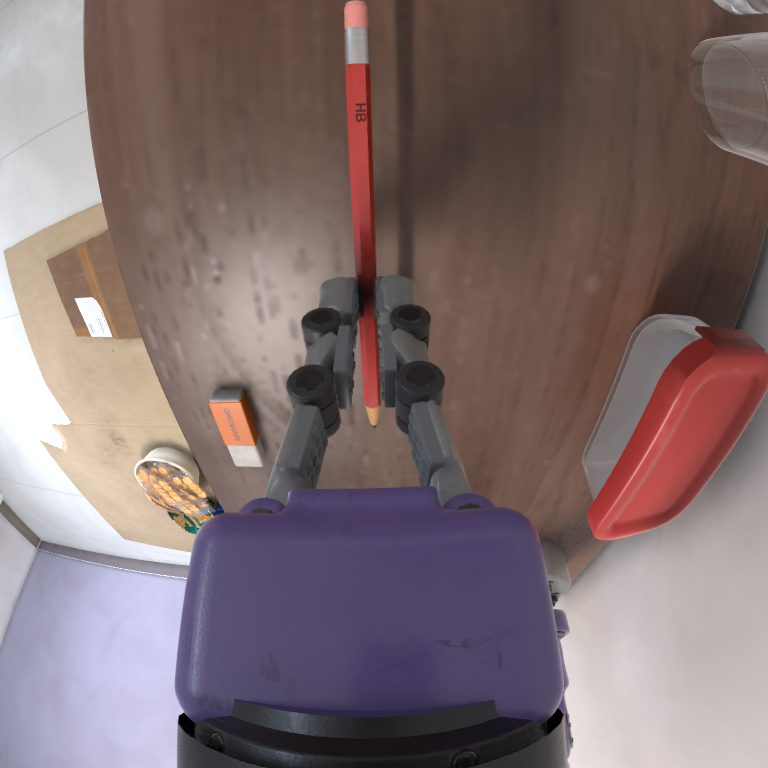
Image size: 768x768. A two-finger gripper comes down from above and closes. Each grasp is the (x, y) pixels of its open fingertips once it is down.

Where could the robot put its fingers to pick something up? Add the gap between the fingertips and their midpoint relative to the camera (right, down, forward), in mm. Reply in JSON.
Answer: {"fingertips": [[210, 426], [272, 425]], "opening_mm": 45, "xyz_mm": [-95, 28, 234]}

